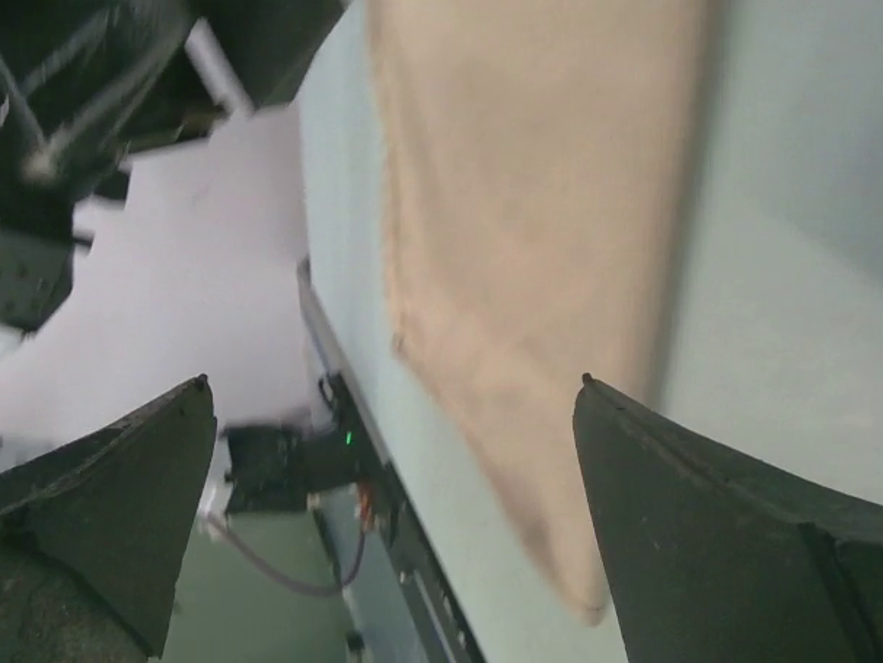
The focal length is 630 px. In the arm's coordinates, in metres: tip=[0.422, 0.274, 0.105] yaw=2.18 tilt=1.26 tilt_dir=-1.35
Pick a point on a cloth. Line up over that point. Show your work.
Cloth: at (538, 57)
Spot straight below the gripper: (704, 320)
Gap right in the image ≈ -0.098 m
Gap up in the image ≈ 0.056 m
Image right, in the arm's axes = (cos(yaw), sin(yaw)) = (cos(2.18), sin(2.18)) = (-0.572, 0.820)
Image up, in the arm's axes = (-sin(yaw), cos(yaw)) = (-0.820, -0.572)
Move = gap right × image right + gap up × image up = -0.098 × (-0.572, 0.820) + 0.056 × (-0.820, -0.572) = (0.010, -0.112) m
New position = tip + move = (0.422, 0.274) + (0.010, -0.112) = (0.432, 0.162) m
Length of the move = √(0.010² + (-0.112)²) = 0.112 m
Already lined up (within 0.02 m)? 0.112 ≥ 0.02, so no
